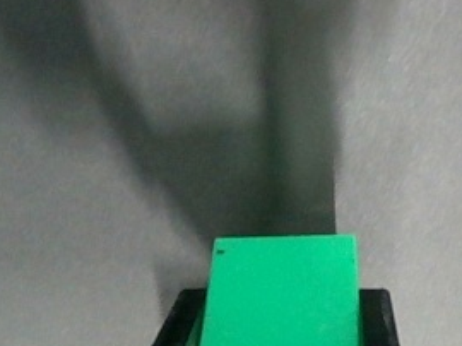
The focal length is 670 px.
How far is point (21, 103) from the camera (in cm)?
14.9
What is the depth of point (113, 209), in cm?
17.1
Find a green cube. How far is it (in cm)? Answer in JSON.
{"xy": [279, 334], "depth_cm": 13.9}
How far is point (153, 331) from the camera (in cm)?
20.4
